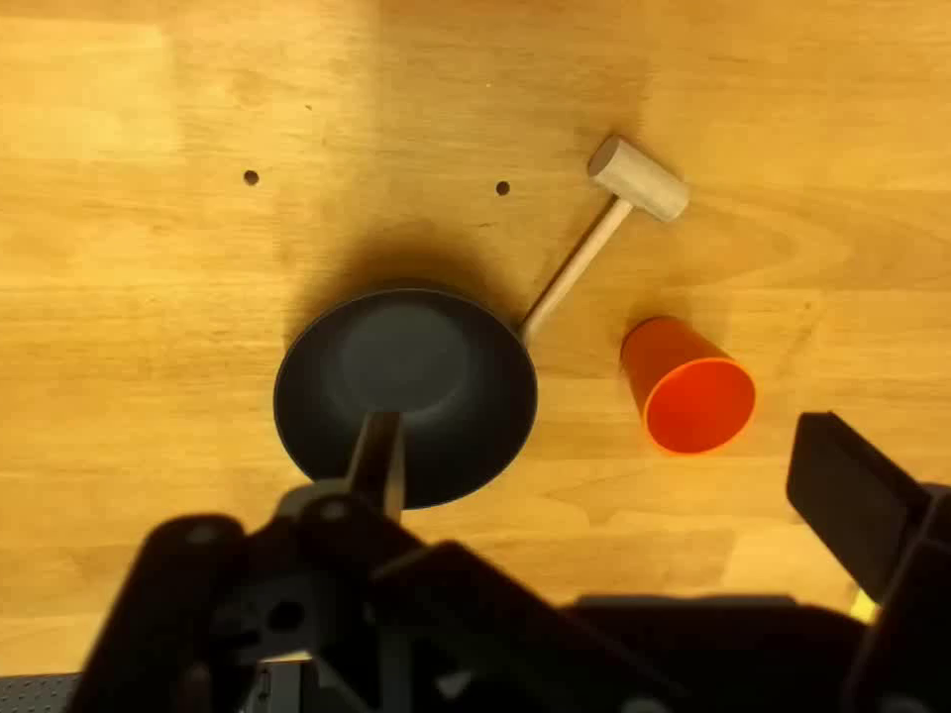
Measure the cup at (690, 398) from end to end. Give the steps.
True span ≈ 10.2 cm
Edges: (622, 344), (735, 435)
Span in the image = √((735 - 622)² + (435 - 344)²) = 145 px
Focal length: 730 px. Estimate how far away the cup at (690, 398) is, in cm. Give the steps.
Distance from the camera = focal length × true span / span in the image = 730 × 10.2 / 145 = 51.4 cm
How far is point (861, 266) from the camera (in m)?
0.535
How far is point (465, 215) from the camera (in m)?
0.485
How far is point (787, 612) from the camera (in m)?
0.094
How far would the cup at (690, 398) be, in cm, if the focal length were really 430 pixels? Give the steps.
Distance from the camera = focal length × true span / span in the image = 430 × 10.2 / 145 = 30.2 cm
